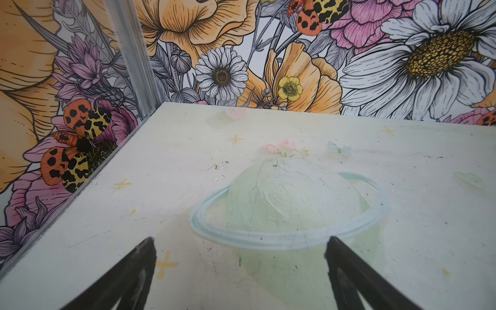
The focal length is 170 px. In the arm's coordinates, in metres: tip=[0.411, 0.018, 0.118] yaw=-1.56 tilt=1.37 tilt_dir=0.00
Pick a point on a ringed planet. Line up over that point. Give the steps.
Ringed planet: at (290, 209)
Spot straight below the gripper: (239, 308)
Offset right in the picture ≈ 0.069 m
Offset up in the picture ≈ 0.097 m
Picture right, in the arm's axes = (cos(yaw), sin(yaw)) = (cos(-1.56), sin(-1.56)) = (0.011, -1.000)
Picture up, in the arm's axes = (-sin(yaw), cos(yaw)) = (1.000, 0.011)
Move = offset right × picture right + offset up × picture up = 0.069 × (0.011, -1.000) + 0.097 × (1.000, 0.011) = (0.098, -0.068) m
Target = tip + move = (0.411, 0.018) + (0.098, -0.068) = (0.509, -0.050) m
Length of the move = √(0.098² + (-0.068)²) = 0.119 m
Lined up already (within 0.02 m)? 0.119 ≥ 0.02, so no
